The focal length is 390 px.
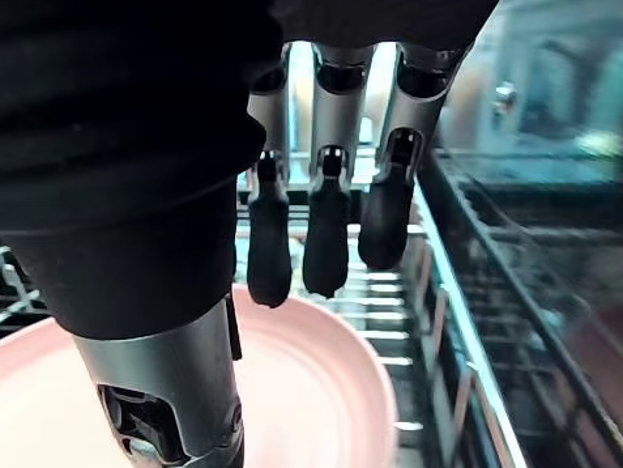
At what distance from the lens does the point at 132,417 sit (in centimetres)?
6.7

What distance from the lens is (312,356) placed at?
197 mm

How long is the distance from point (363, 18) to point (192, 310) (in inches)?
2.21

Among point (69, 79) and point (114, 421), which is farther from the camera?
point (114, 421)

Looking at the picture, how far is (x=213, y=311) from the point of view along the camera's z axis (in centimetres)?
6.5

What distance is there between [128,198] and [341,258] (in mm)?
90

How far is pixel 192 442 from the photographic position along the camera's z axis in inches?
2.76

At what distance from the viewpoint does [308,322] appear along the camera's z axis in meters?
0.208

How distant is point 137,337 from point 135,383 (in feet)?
0.034

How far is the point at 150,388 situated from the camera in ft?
0.211

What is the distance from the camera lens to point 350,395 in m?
0.173

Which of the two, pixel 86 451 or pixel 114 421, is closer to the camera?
pixel 114 421

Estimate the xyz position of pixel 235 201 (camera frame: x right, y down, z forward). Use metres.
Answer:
(-0.012, -0.005, 0.064)

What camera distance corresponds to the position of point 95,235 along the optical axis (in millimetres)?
50

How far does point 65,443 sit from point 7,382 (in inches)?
2.06

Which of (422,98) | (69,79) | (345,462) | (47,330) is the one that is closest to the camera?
(69,79)

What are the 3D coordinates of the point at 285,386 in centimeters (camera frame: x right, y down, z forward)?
(-1.3, 7.4, 19.1)

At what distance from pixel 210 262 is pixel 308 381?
14.6 centimetres

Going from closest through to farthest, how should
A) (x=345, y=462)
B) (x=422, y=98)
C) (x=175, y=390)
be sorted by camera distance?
(x=175, y=390) < (x=422, y=98) < (x=345, y=462)

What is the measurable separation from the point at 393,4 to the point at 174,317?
6.1 cm

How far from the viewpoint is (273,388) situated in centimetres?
19.1

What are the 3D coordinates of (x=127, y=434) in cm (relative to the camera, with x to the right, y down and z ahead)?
(-3.3, 3.6, 6.9)

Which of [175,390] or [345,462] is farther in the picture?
[345,462]
